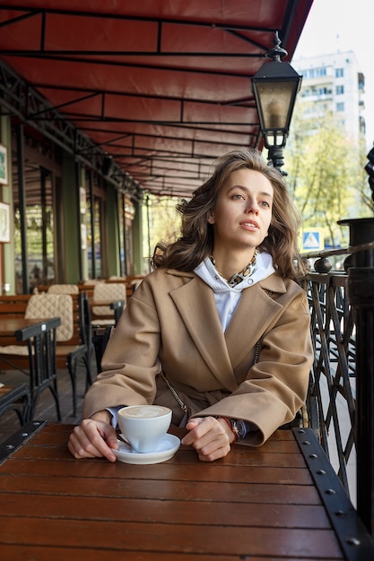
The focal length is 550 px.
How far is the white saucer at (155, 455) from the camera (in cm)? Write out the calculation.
Endpoints: (114, 453), (180, 444)
True span ≈ 14.8 cm
Span in pixels = √((180 - 114)² + (453 - 444)²) = 67 px
Depth = focal length × true span / span in pixels = 550 × 14.8 / 67 = 121.5 cm
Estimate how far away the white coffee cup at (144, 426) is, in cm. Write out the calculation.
Endpoints: (117, 420), (171, 420)
True span ≈ 12.1 cm
Span in pixels = 171 - 117 = 54 px
Depth = focal length × true span / span in pixels = 550 × 12.1 / 54 = 123.2 cm
